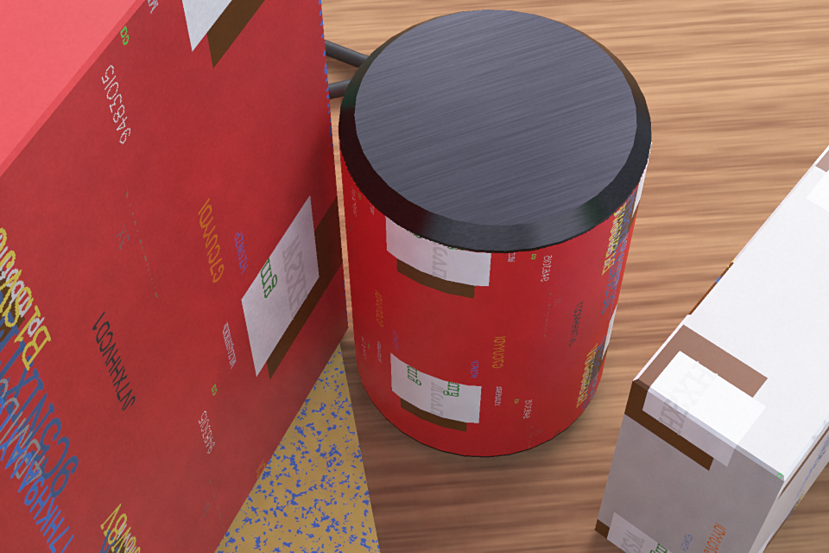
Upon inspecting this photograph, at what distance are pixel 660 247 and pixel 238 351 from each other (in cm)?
15.8

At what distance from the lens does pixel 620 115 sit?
32.4 centimetres

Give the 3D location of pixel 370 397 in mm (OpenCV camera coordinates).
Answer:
(-13, 35, 401)

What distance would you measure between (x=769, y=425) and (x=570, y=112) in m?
0.085

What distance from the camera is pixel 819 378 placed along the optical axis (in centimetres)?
31.4

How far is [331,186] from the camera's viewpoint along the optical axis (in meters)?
0.357

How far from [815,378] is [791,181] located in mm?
152

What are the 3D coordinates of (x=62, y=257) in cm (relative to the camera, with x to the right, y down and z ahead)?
(-6.1, -0.3, 24.1)

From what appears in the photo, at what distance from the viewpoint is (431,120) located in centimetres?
32.4

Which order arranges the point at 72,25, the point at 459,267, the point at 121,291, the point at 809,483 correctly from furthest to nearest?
the point at 809,483 > the point at 459,267 > the point at 121,291 > the point at 72,25

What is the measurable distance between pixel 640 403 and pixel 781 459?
34 millimetres

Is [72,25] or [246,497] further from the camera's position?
[246,497]

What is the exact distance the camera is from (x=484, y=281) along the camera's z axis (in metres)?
0.318

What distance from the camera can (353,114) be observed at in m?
0.325

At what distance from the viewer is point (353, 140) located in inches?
12.67

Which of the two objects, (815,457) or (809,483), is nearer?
(815,457)

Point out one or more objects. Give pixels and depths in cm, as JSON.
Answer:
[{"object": "can", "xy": [488, 224], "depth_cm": 30.7}]

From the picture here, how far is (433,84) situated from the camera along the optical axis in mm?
330
